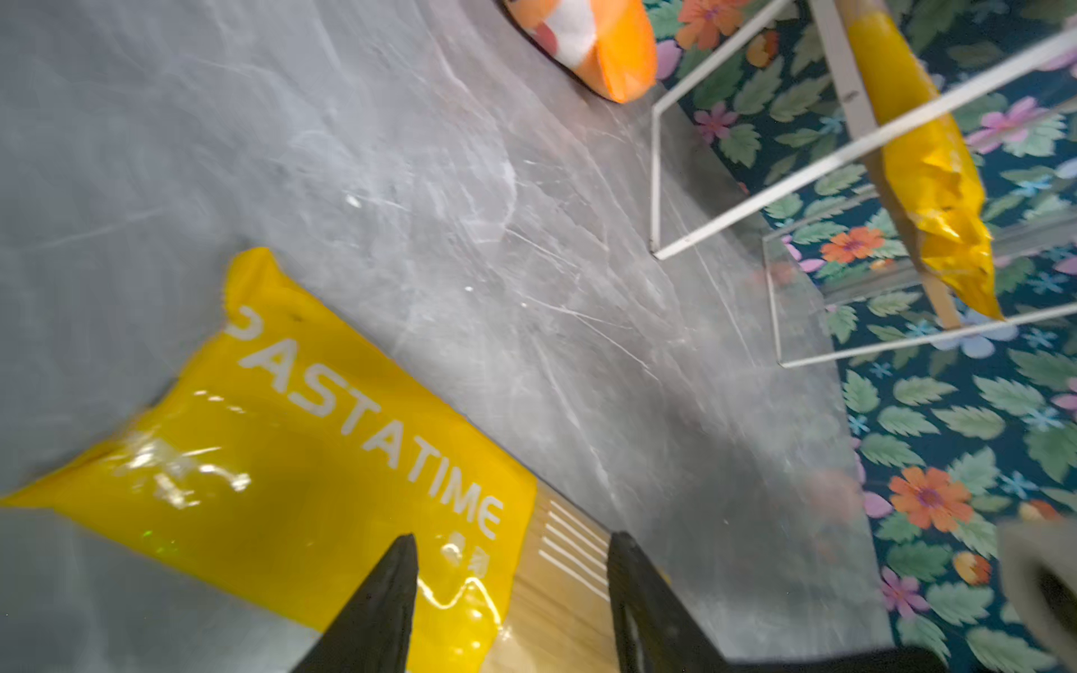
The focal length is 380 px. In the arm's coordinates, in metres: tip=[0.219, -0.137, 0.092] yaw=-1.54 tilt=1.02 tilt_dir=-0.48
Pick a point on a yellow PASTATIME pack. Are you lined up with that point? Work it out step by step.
Yellow PASTATIME pack: pixel (297, 456)
Where the gripper would land if lowered vertically: (385, 534)
Gap right in the picture ~ -0.042 m
Gap up in the picture ~ 0.024 m
Picture right, in the arm's axes = (cos(yaw), sin(yaw)) = (cos(-1.54), sin(-1.54)) = (0.031, -1.000)
Picture up, in the arm's axes = (-sin(yaw), cos(yaw)) = (1.000, 0.031)
Move = gap right * picture right + gap up * picture up = -0.042 * (0.031, -1.000) + 0.024 * (1.000, 0.031) = (0.023, 0.043) m
New position = tip + move = (0.219, -0.137) + (0.023, 0.043) = (0.242, -0.094) m
Distance to move = sqrt(0.023**2 + 0.043**2) = 0.049 m
Lined up (within 0.02 m)? 0.049 >= 0.02, so no
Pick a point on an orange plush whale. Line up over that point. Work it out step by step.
Orange plush whale: pixel (596, 36)
Where the gripper would land if lowered vertically: (385, 534)
Gap right in the picture ~ 0.102 m
Gap up in the picture ~ 0.320 m
Picture right, in the arm's axes = (cos(yaw), sin(yaw)) = (cos(-1.54), sin(-1.54)) = (0.031, -1.000)
Picture up, in the arm's axes = (-sin(yaw), cos(yaw)) = (1.000, 0.031)
Move = gap right * picture right + gap up * picture up = 0.102 * (0.031, -1.000) + 0.320 * (1.000, 0.031) = (0.323, -0.092) m
New position = tip + move = (0.219, -0.137) + (0.323, -0.092) = (0.542, -0.229) m
Distance to move = sqrt(0.323**2 + (-0.092)**2) = 0.336 m
Lined up before the move (within 0.02 m)? 0.336 >= 0.02, so no
